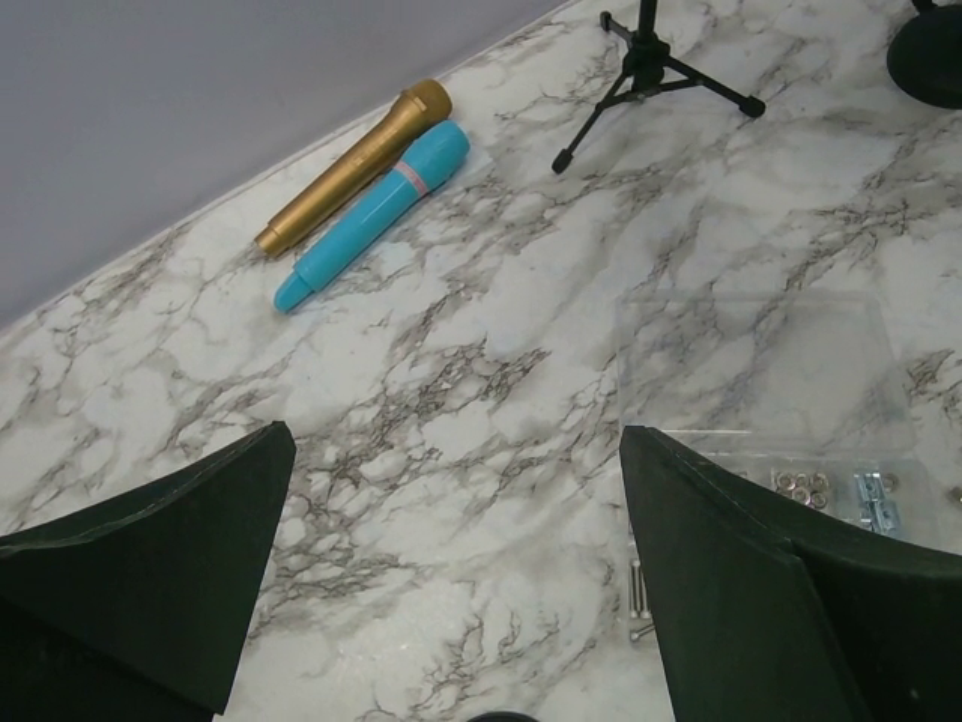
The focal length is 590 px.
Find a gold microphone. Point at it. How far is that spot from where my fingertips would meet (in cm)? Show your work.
Where the fingertips would meet: at (459, 442), depth: about 14.9 cm
Gold microphone: at (423, 106), depth: about 55.3 cm
Forward = object depth - fingertip depth = 55.3 - 14.9 = 40.4 cm
Right of the fingertips: about -5.2 cm
Down from the fingertips: about -26.6 cm
Straight-line distance = sqrt(forward^2 + right^2 + down^2) = sqrt(40.4^2 + (-5.2)^2 + (-26.6)^2) = 48.6 cm
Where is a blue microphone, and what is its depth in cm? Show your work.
Position in the image: (432, 158)
Opposite edges: (281, 310), (460, 130)
Apparent size = sqrt((460 - 281)^2 + (310 - 130)^2) = 254 px
Real size: about 23.4 cm
Distance = focal length * real size / apparent size = 590 * 23.4 / 254 = 54.4 cm
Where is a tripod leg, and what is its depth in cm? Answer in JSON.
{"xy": [749, 104], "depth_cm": 53.5}
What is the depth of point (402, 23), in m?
0.568
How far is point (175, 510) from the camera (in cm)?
9.3
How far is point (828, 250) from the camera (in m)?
0.490
